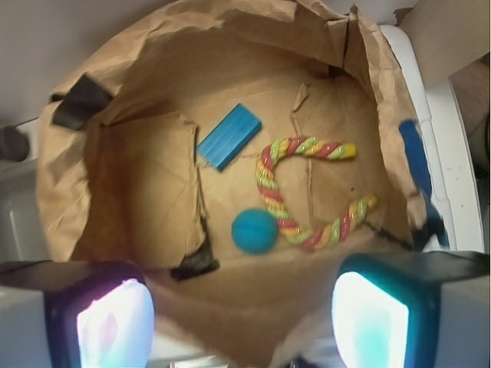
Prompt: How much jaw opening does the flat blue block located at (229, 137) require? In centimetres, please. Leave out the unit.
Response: 3.2

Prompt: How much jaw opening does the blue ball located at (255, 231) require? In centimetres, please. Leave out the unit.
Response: 4.0

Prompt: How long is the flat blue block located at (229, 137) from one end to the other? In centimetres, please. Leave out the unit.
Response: 6.2

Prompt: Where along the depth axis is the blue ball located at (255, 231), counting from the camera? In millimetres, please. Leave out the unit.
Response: 213

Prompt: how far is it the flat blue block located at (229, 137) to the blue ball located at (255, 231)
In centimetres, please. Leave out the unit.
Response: 9.0

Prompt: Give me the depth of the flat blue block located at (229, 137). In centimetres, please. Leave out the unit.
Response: 23.8

